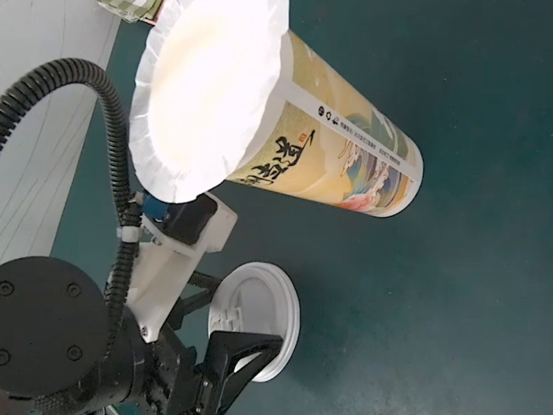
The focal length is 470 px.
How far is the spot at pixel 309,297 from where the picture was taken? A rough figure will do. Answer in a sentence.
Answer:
The spot at pixel 309,297 has a depth from the camera of 15in.
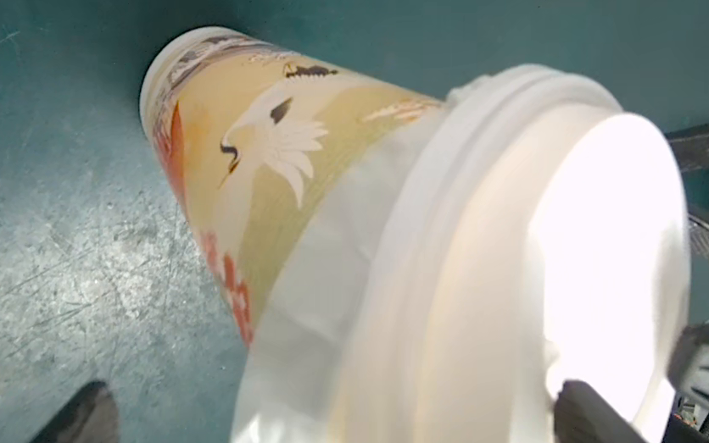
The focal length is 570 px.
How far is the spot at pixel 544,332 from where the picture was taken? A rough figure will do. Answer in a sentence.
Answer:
The spot at pixel 544,332 has a depth from the camera of 4in.
